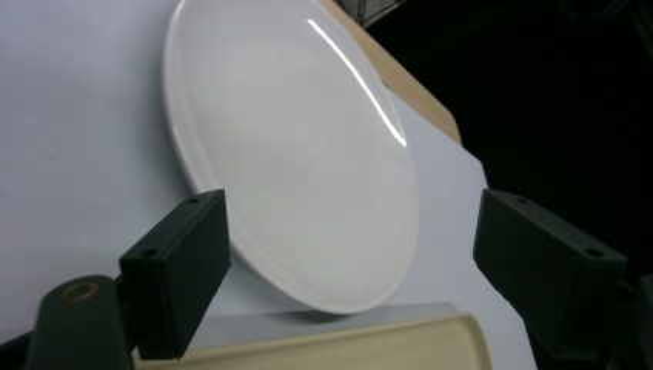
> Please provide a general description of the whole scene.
A glossy white dish rests on a pale surface, with a bright streak of light reflected on it. A beige object with a rounded corner is partly visible at the bottom of the view. Dark gripper parts appear at the sides, and the area at the upper right is very dark.
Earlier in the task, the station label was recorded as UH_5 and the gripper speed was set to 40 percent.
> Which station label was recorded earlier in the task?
The label was UH_5.
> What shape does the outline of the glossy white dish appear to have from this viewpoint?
The outline of the dish appears oval from this viewpoint.
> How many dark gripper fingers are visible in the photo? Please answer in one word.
Two
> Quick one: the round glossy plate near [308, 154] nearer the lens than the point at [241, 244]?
No
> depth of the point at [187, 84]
0.150 m
